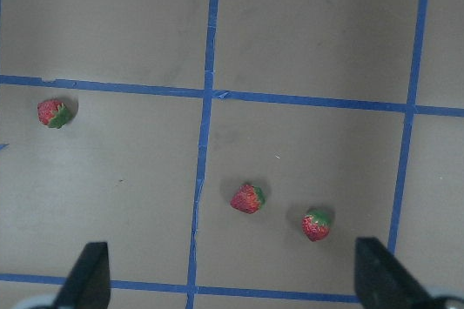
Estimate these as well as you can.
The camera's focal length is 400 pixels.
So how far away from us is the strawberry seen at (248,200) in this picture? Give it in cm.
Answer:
About 44.9 cm.
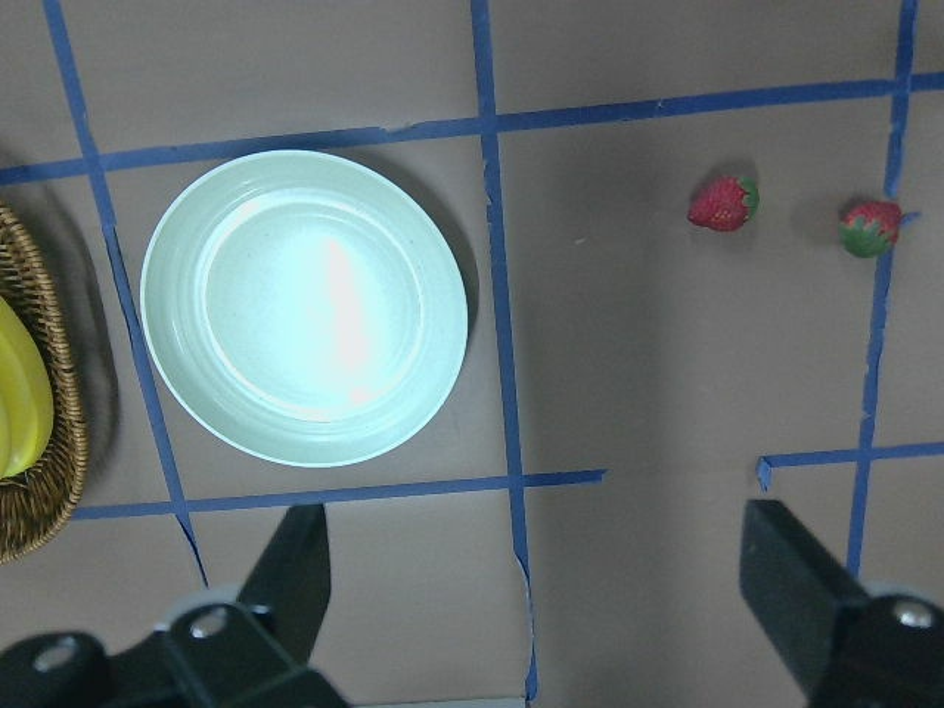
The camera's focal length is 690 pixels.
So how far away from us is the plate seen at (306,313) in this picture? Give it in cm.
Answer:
About 43.6 cm.
